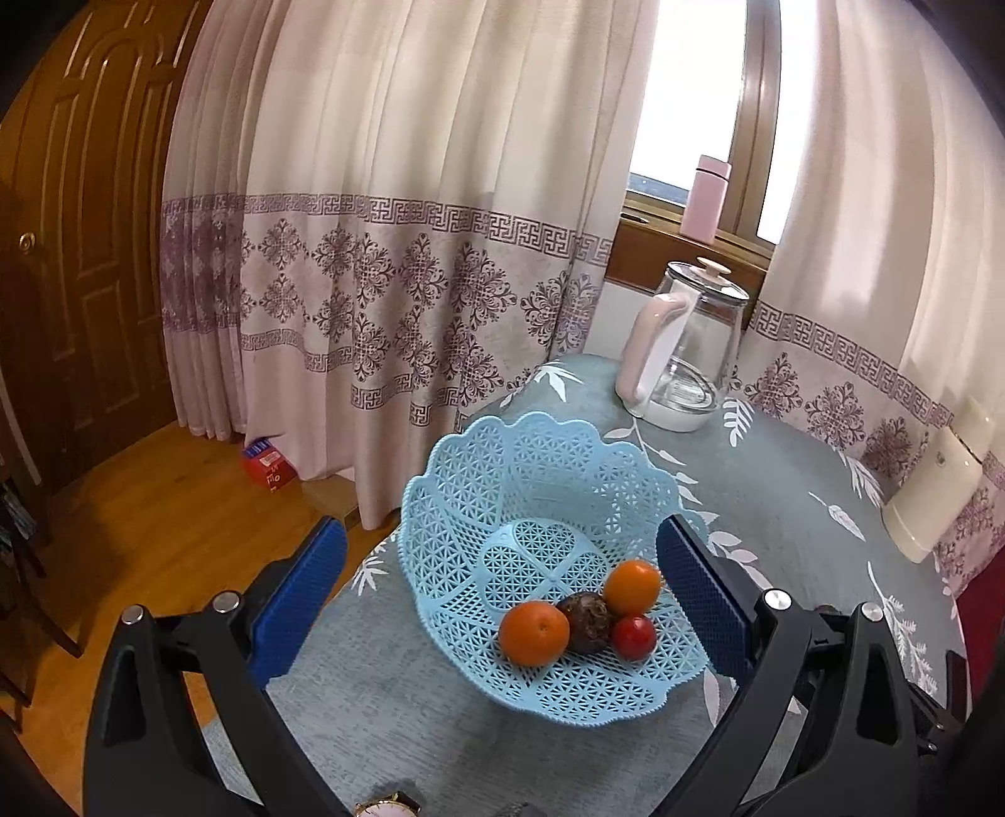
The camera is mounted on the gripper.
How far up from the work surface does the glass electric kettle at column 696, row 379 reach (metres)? It's 0.183 metres tall.
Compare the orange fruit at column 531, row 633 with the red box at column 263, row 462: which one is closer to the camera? The orange fruit is closer.
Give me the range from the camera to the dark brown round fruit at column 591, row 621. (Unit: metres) 0.202 metres or so.
